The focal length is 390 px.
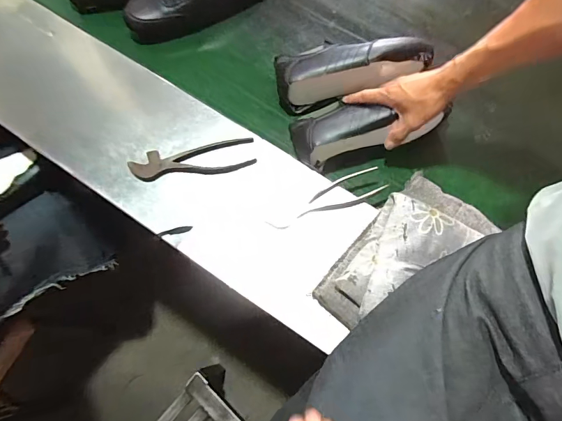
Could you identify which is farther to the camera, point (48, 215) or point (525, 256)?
point (48, 215)

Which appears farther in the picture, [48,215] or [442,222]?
[48,215]

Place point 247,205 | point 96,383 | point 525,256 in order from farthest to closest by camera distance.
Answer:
point 96,383 > point 247,205 > point 525,256

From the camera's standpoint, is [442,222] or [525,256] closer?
[525,256]

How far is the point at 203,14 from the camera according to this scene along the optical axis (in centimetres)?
75.1

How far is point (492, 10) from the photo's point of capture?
732 millimetres

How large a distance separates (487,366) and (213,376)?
3.288 ft

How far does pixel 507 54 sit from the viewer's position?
1.427 ft

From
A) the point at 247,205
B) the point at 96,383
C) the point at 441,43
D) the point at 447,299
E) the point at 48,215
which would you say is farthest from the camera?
the point at 96,383

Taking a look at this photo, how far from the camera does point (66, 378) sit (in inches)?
47.44

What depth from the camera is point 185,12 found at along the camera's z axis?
2.399ft

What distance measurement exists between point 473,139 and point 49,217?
2.711 ft

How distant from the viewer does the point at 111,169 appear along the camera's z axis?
65.4cm

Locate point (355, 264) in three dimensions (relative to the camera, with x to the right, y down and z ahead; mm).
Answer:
(102, 73, 531)

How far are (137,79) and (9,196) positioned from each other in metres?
0.343

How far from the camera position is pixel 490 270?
38.0 cm

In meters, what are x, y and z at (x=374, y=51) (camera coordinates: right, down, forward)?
(0.154, -0.259, 0.621)

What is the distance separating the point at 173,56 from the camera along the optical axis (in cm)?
77.5

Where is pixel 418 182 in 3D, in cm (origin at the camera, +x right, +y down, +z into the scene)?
(22.1, -4.6, 61.4)

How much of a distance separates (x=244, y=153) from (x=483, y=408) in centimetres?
46.7

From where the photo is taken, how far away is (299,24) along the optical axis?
0.769 m

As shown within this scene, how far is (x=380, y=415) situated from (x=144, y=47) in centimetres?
73.9

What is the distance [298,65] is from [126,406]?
1.151 metres
